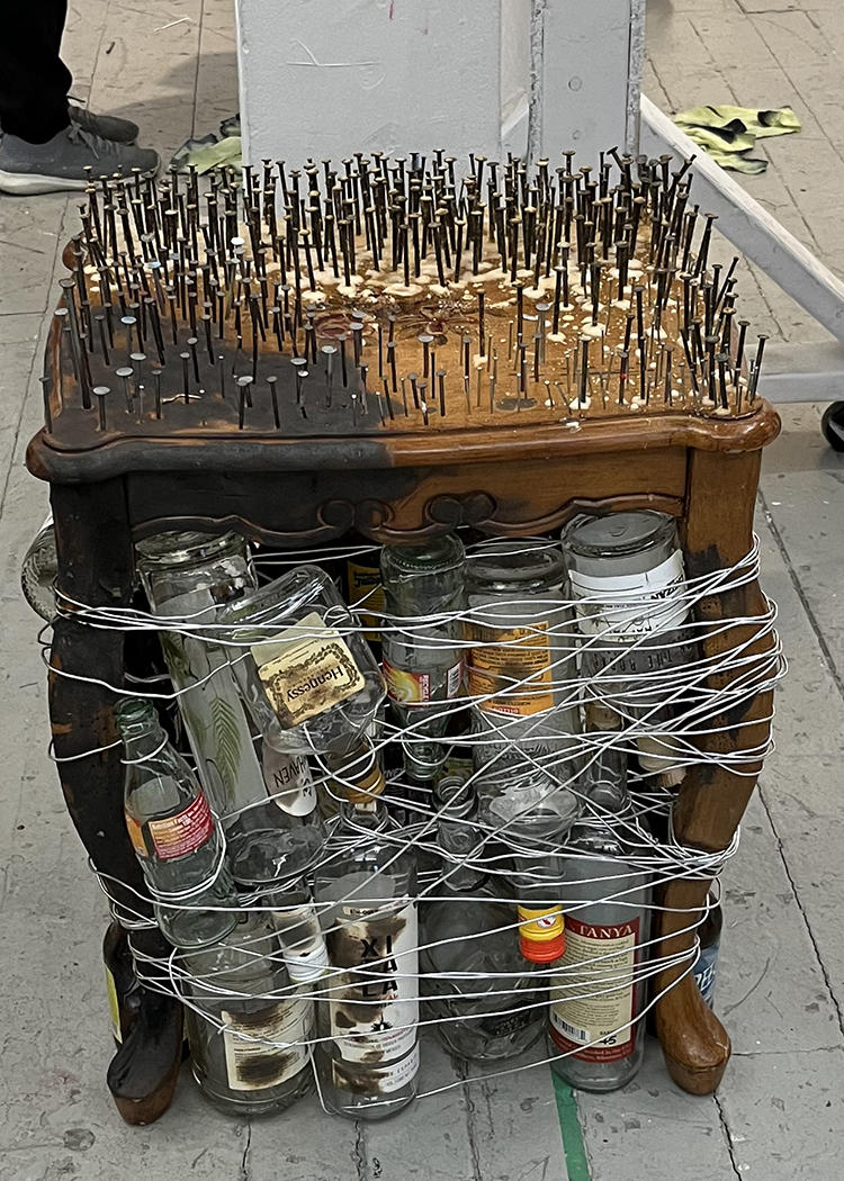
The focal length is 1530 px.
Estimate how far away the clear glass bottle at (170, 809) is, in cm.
129.2
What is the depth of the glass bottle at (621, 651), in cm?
126.0
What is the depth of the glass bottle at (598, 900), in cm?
141.0
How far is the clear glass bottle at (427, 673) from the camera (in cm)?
129.2
